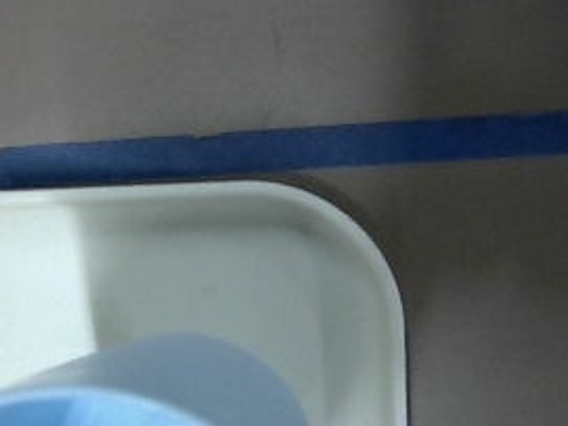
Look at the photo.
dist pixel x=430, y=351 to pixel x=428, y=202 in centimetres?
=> 3.6 cm
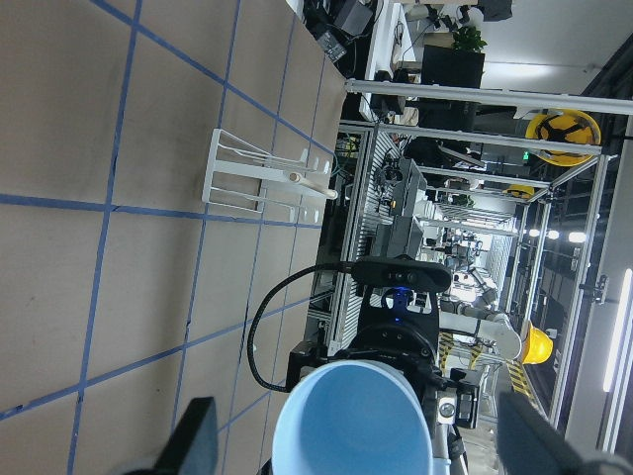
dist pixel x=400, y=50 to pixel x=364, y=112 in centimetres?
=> 66.6 cm
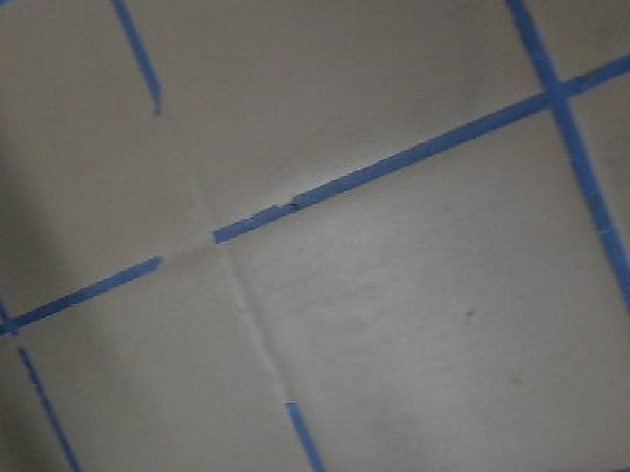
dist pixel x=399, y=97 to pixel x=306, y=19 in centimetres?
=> 7.8 cm
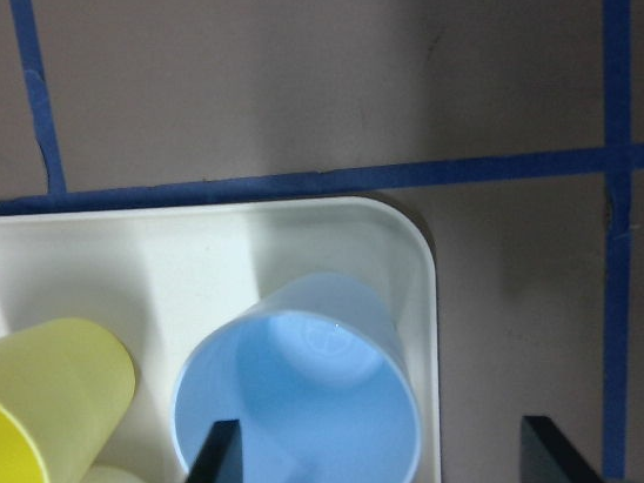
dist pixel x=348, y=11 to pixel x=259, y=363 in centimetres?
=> 14.9 cm
